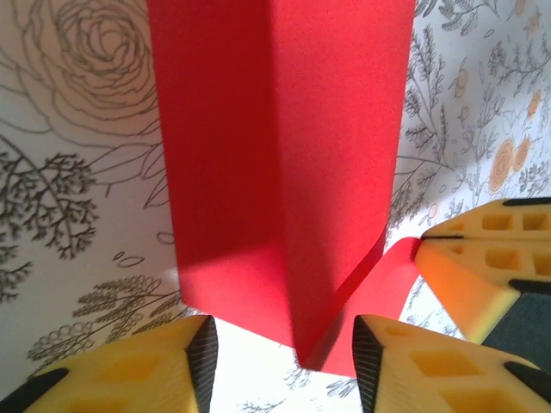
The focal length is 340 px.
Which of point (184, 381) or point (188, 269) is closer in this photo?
point (184, 381)

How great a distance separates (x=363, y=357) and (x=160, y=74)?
0.087 m

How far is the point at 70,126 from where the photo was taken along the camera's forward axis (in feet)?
0.220

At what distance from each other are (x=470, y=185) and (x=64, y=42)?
223 millimetres

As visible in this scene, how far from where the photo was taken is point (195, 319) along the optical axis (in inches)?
3.37

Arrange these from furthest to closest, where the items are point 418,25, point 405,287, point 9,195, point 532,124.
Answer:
point 532,124 → point 405,287 → point 418,25 → point 9,195

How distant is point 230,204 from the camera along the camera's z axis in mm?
87

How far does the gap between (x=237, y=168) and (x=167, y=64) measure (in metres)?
0.028

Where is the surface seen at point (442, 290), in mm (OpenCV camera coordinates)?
(64, 33, 131)

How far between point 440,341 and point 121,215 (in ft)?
0.253

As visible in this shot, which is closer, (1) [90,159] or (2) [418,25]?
(1) [90,159]

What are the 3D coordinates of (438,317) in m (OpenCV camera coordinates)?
(0.119, 0.082, 0.247)

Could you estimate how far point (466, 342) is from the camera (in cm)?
7.0

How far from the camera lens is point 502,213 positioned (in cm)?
13.4

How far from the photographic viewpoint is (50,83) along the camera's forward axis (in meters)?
0.063

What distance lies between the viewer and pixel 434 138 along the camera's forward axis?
0.541 ft

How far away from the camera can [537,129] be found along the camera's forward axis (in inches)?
10.67

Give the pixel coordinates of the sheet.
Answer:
(258, 155)
